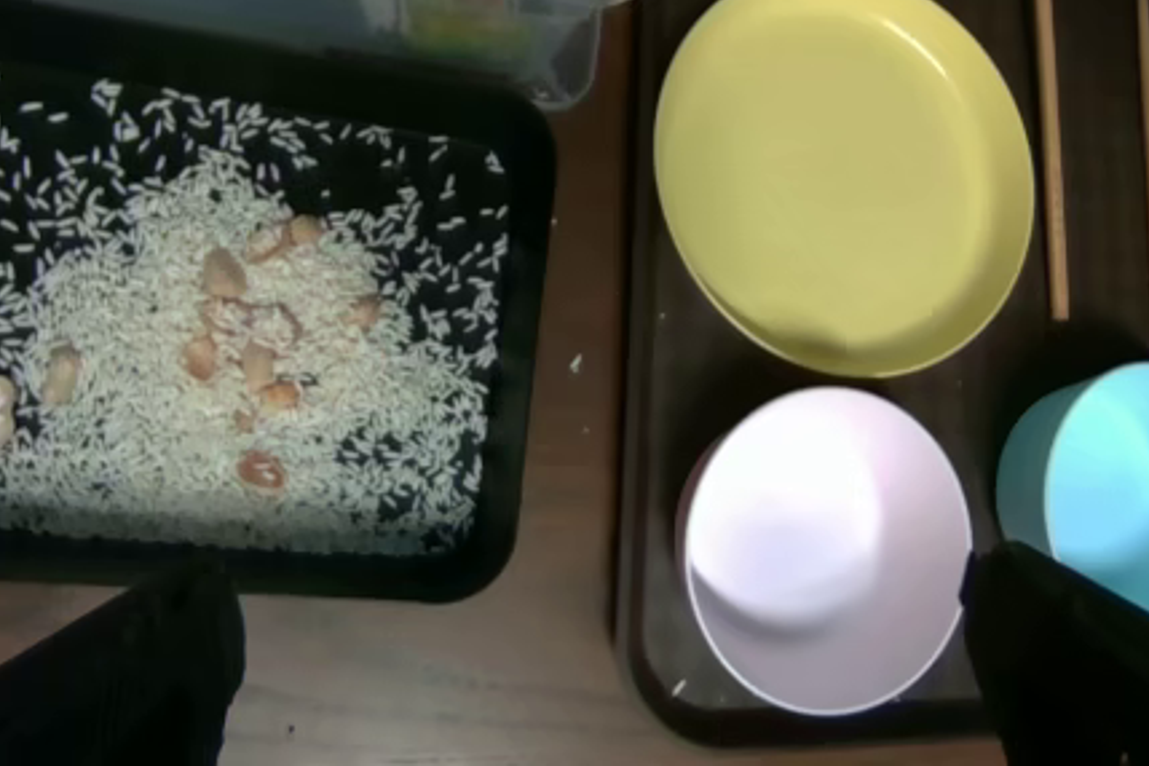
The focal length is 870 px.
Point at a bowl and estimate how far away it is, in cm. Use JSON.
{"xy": [823, 512], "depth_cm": 36.9}
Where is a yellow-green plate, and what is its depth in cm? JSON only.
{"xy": [842, 145], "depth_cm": 40.0}
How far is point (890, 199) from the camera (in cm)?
40.2
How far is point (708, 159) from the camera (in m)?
0.38
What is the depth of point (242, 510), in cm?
31.7
